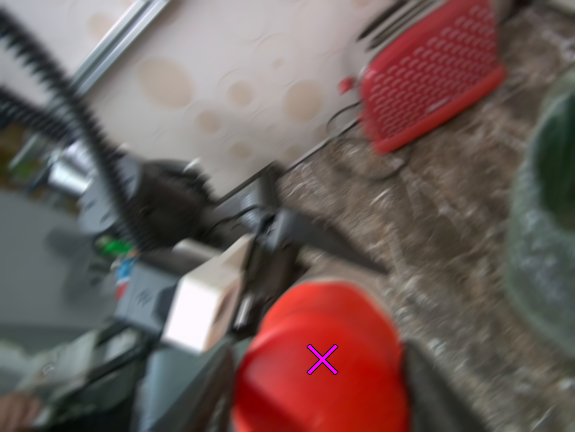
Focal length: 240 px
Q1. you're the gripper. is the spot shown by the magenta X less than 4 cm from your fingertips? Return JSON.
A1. {"result": true}

